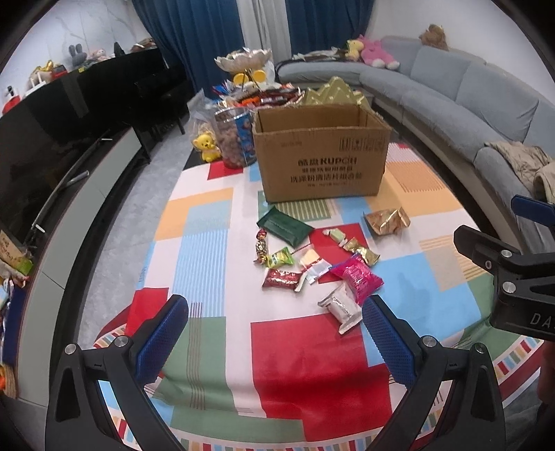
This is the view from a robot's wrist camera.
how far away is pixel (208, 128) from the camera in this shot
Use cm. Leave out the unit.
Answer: 54.2
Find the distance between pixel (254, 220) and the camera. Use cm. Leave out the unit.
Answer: 40.7
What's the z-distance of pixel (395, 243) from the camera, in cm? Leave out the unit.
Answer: 33.1
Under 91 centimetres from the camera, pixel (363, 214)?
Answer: yep
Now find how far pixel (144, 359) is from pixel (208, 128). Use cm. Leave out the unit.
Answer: 61.6
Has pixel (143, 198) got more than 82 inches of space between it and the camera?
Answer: nope
